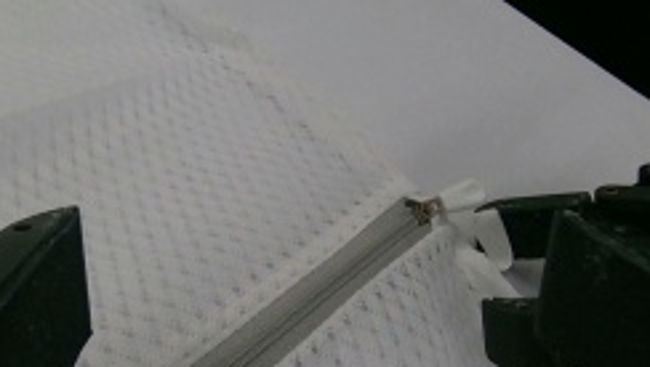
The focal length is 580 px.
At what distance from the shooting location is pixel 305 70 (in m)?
0.272

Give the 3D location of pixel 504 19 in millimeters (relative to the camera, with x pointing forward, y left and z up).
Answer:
(389, -111, 102)

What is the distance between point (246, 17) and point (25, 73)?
114 mm

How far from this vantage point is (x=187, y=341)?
158 mm

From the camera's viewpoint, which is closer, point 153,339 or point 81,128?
point 153,339

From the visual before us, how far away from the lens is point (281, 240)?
19.7cm

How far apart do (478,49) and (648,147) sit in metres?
0.108

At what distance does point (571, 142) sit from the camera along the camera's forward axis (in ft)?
1.044

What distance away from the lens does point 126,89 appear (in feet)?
0.714

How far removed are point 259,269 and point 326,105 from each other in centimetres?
10.0

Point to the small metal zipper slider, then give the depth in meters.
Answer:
(422, 208), 0.225 meters

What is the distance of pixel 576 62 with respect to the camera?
0.386m

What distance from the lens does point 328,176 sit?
23.0 cm

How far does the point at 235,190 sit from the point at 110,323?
0.069m

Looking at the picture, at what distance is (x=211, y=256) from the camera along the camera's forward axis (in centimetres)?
18.2

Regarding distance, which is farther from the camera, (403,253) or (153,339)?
(403,253)

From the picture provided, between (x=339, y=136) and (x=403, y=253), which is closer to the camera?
(x=403, y=253)

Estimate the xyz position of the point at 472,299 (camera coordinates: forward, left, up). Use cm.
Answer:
(21.2, -5.2, -4.2)
